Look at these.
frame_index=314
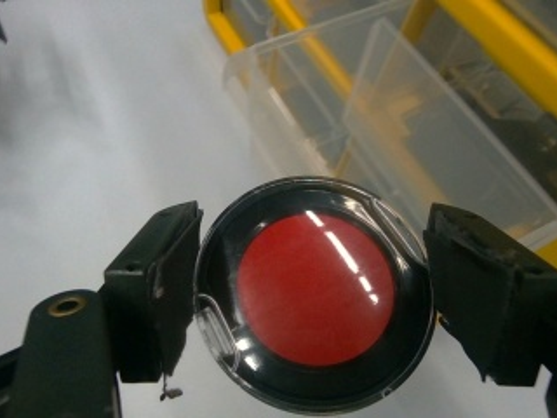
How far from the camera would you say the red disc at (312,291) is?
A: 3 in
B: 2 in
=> A: 3 in
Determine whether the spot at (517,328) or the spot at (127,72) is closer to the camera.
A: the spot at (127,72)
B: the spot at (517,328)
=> B: the spot at (517,328)
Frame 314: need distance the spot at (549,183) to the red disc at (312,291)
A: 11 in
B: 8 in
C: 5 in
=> C: 5 in
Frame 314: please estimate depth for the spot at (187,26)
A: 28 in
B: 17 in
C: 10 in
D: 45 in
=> B: 17 in
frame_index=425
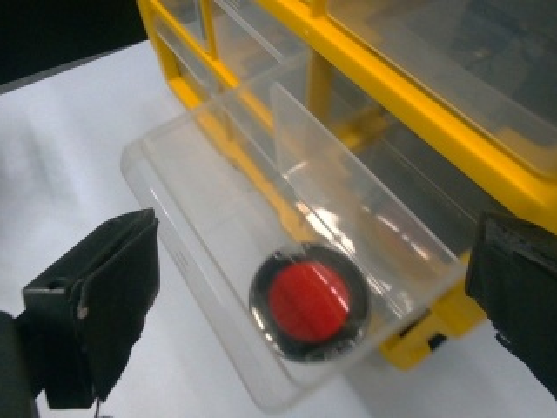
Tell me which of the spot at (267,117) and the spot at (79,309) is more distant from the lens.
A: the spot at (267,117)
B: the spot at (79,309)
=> A: the spot at (267,117)
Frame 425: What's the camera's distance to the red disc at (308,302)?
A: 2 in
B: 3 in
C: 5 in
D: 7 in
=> D: 7 in
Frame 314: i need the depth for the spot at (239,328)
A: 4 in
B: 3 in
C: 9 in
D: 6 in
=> B: 3 in
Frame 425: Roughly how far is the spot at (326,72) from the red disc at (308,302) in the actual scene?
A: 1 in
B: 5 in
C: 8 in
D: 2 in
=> B: 5 in
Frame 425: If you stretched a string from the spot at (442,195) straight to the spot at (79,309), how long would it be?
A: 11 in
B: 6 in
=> B: 6 in
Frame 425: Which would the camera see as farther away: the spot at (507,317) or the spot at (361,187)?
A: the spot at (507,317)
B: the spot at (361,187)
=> B: the spot at (361,187)
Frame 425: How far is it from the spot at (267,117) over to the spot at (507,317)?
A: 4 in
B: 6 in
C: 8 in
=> B: 6 in
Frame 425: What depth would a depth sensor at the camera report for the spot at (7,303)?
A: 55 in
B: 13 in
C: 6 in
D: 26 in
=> B: 13 in
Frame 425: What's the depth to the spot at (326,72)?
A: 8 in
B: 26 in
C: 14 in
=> A: 8 in
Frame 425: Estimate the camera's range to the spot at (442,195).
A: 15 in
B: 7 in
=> B: 7 in
